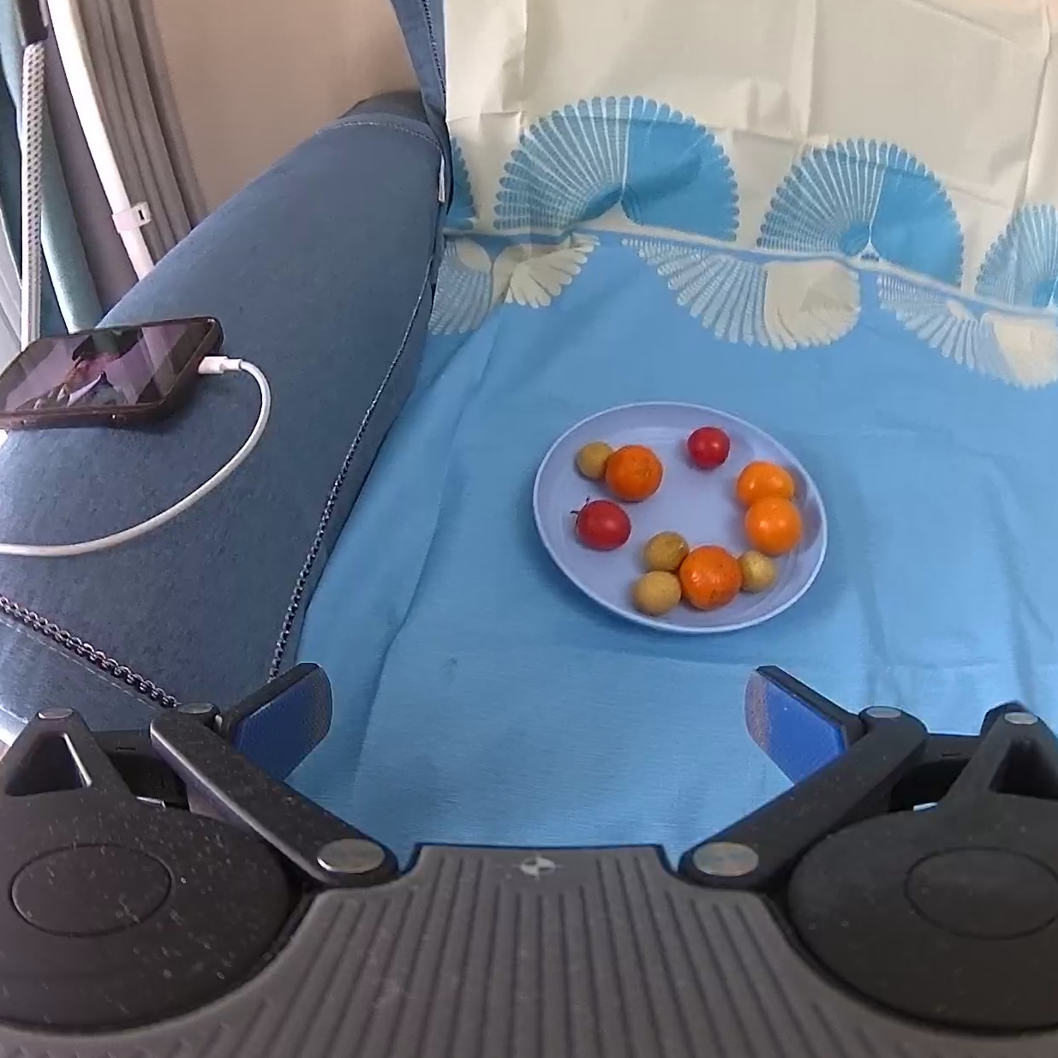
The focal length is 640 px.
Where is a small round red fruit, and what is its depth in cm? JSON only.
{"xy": [600, 526], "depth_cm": 38.6}
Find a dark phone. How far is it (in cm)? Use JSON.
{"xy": [105, 375], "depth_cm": 26.2}
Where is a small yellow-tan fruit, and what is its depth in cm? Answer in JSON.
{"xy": [657, 592], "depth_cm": 35.7}
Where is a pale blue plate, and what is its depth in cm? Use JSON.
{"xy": [696, 503], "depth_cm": 41.9}
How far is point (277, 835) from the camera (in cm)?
6.1
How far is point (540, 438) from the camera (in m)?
0.462
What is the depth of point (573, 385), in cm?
49.6
